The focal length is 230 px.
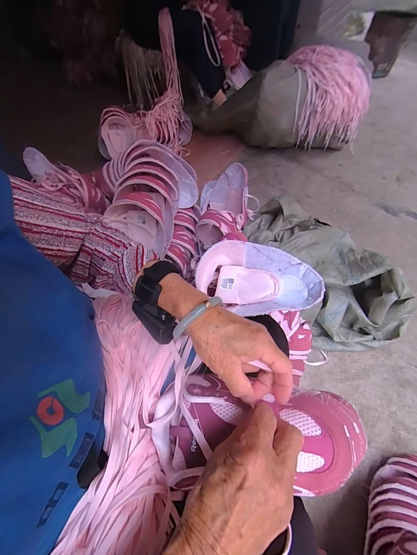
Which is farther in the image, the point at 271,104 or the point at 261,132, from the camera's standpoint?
the point at 261,132

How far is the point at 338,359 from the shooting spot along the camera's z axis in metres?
0.729

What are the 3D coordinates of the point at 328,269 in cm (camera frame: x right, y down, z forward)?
(34.7, -2.4, 65.2)

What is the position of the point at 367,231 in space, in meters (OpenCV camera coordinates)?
(0.692, -0.198, 0.980)

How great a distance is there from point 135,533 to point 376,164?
1638mm

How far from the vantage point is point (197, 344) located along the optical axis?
0.228 meters

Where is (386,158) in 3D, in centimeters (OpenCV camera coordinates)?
(97.3, -65.1, 123.6)

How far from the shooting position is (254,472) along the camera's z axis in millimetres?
169

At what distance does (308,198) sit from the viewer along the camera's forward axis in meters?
1.122

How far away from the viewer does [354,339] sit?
71.1cm

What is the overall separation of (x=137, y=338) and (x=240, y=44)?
2555 mm

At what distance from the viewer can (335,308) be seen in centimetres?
69.0

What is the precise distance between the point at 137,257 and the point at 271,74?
46.44 inches

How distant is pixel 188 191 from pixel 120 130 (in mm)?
878

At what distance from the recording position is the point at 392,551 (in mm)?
408

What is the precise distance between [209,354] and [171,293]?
2.95 inches

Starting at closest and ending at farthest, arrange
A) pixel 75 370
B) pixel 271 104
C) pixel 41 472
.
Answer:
pixel 41 472
pixel 75 370
pixel 271 104

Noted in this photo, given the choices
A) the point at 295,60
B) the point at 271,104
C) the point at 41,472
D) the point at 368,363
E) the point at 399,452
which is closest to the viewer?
the point at 41,472

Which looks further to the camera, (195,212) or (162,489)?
(195,212)

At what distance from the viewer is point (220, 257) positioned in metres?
0.448

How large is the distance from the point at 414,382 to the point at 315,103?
1.161 metres

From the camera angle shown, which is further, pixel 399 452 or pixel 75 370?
pixel 399 452

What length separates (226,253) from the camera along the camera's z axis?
444 mm
